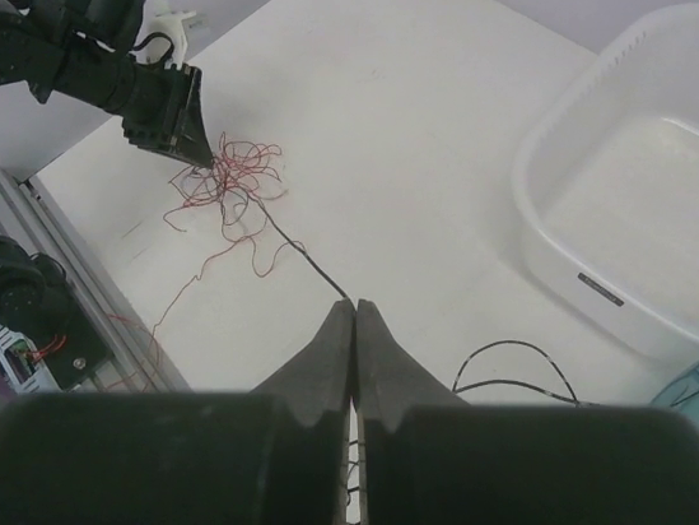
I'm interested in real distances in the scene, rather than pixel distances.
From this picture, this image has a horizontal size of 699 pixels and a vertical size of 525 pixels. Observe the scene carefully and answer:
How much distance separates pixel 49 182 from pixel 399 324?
22.83 inches

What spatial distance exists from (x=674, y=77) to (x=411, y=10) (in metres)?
0.40

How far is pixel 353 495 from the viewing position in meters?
0.09

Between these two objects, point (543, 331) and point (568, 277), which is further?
point (543, 331)

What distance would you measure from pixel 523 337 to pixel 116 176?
2.005 ft

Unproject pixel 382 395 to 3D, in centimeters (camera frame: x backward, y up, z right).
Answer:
(-7.8, -2.1, 0.5)

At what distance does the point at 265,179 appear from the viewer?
2.276 feet

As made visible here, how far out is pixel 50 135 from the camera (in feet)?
2.65

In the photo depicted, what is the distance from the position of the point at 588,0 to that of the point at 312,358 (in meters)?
0.73

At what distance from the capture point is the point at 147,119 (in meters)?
0.52

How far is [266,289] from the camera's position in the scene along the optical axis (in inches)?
24.46

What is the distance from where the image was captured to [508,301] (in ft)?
1.86

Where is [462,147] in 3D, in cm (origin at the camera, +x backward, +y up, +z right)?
(-66.4, 15.5, 15.3)

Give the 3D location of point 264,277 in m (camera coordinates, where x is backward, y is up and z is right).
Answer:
(-0.628, -0.018, -0.107)

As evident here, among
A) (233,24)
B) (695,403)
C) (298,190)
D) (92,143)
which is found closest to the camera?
(695,403)

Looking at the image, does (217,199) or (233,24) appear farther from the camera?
(233,24)

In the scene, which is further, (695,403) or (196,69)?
(196,69)

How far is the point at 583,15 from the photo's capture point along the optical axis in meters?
0.67

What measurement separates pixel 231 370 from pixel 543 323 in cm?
36.1

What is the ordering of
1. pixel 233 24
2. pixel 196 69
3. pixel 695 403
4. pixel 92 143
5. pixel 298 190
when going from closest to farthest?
pixel 695 403, pixel 196 69, pixel 298 190, pixel 92 143, pixel 233 24

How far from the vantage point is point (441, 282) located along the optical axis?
1.931 ft

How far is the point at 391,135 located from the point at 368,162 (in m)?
0.05

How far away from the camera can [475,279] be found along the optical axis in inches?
22.96
